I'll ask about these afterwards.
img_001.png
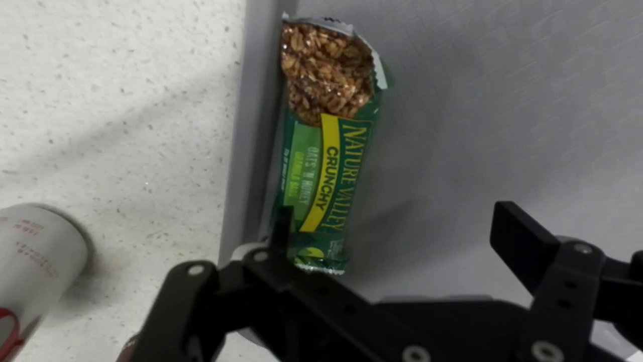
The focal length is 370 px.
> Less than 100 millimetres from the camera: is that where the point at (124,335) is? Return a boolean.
false
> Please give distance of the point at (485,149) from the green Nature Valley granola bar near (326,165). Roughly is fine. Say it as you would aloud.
ninety-two millimetres
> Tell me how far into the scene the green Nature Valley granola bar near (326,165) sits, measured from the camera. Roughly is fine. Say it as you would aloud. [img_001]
one hundred seventy-five millimetres
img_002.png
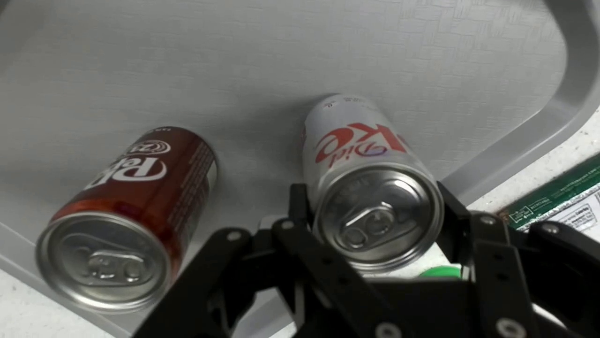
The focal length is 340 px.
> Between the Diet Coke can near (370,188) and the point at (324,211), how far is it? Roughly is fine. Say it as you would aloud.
twenty-two millimetres
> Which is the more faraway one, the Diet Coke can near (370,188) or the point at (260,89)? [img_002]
the point at (260,89)
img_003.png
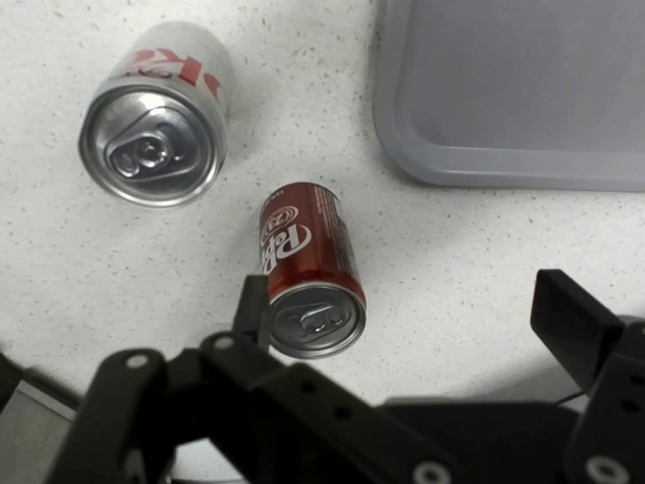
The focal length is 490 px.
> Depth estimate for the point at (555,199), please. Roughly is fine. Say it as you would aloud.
three hundred fifty millimetres
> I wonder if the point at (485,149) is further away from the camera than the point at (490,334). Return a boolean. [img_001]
true
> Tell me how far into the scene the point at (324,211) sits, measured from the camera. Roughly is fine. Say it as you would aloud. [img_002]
one hundred forty-four millimetres
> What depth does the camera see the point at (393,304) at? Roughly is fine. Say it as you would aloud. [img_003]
three hundred ninety-three millimetres
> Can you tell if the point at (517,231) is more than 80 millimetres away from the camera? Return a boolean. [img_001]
true
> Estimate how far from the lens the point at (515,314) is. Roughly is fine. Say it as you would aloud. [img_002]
seventy-three millimetres
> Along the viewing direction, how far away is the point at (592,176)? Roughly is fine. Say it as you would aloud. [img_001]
two hundred twelve millimetres
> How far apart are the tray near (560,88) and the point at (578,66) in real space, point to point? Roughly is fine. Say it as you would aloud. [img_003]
fourteen millimetres
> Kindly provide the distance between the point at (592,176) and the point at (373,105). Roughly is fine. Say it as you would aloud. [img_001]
one hundred forty-five millimetres
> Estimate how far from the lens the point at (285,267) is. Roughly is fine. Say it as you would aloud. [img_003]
two hundred fifty-one millimetres
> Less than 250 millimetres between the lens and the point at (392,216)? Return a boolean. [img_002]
true
